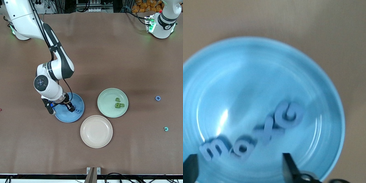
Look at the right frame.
### Teleop question: on the wrist feed, do I drive up or down to aim at the blue plate at pixel column 254, row 74? Use a full sentence.
For pointing at the blue plate at pixel column 254, row 74, the required shift in the wrist image is up.

### In which lateral direction, left or right, does the blue plate at pixel column 254, row 74 sit relative to the gripper? Use a full sentence.
Aligning the TCP with the blue plate at pixel column 254, row 74 requires a shift to the right.

### How far ahead, along the approach direction, is the blue plate at pixel column 254, row 74 from the gripper fingers? Use a full sentence.
To be level with the blue plate at pixel column 254, row 74, the gripper must still advance 2.3 cm.

